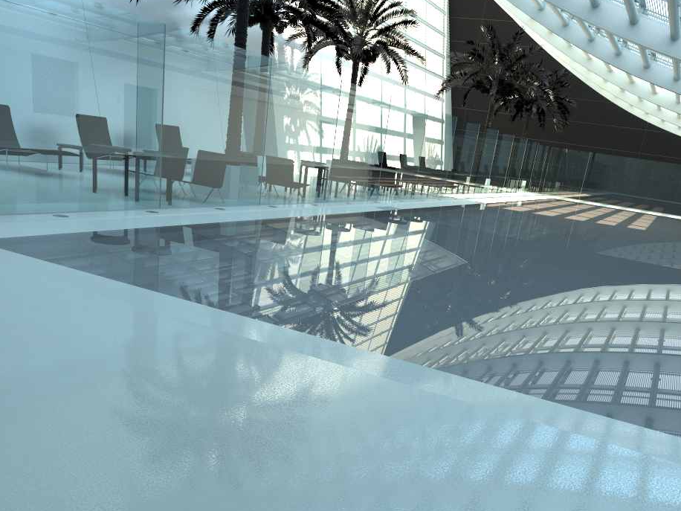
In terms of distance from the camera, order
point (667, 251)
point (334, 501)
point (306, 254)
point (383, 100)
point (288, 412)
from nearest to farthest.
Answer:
1. point (334, 501)
2. point (288, 412)
3. point (306, 254)
4. point (667, 251)
5. point (383, 100)

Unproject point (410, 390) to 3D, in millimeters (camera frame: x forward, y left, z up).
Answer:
(4063, -449, -855)

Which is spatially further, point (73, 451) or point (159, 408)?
point (159, 408)

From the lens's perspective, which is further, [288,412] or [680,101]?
[680,101]

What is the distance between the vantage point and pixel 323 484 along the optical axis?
2.75m

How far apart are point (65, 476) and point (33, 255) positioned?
4566mm

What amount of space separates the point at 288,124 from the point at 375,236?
3.64 m

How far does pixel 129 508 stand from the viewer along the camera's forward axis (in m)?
2.39

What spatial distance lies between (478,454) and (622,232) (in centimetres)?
1872

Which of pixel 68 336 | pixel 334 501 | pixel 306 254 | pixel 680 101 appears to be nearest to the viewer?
pixel 334 501

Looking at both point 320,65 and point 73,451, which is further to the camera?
point 320,65

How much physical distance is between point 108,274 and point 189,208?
5.24 metres

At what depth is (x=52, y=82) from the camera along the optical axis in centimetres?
878

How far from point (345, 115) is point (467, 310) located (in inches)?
390

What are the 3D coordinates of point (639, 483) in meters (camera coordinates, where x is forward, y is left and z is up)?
(3.14, -1.54, -1.15)

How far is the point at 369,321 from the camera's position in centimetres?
580

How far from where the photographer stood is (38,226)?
8073 millimetres

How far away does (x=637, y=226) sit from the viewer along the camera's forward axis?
23846mm

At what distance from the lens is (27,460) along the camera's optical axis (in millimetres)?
2655

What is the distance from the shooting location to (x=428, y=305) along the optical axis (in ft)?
22.2

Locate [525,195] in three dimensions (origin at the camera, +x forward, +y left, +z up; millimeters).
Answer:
(34366, -9506, 2986)

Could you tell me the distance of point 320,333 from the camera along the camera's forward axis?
17.1ft

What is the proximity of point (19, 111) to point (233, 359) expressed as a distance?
18.9 feet
